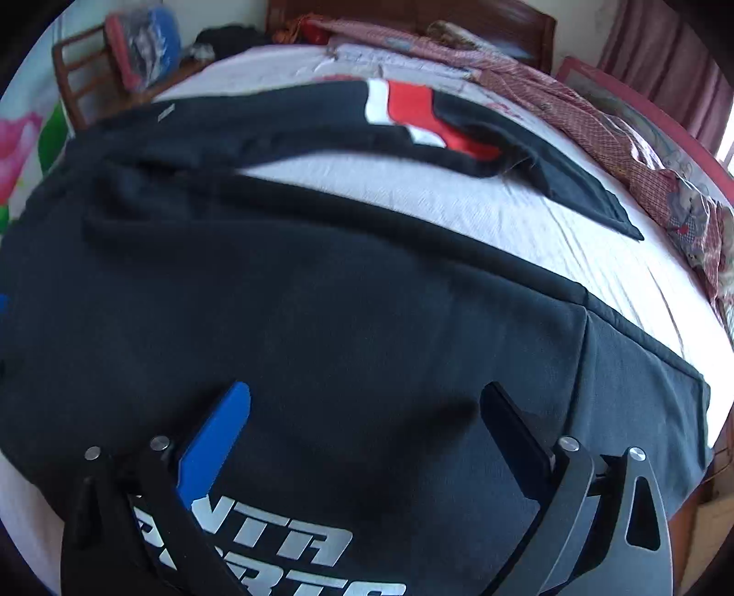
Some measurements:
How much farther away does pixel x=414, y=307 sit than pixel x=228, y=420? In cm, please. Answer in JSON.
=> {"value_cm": 4.5}
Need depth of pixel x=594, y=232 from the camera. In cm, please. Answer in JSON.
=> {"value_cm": 22.9}
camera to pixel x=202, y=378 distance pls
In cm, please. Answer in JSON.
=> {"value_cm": 10.4}
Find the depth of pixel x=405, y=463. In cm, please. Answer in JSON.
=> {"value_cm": 10.0}
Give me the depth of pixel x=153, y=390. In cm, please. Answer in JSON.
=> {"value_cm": 9.6}
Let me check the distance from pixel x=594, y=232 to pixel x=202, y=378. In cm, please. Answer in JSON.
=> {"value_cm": 36.1}
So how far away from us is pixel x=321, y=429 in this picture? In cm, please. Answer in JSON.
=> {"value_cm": 10.3}
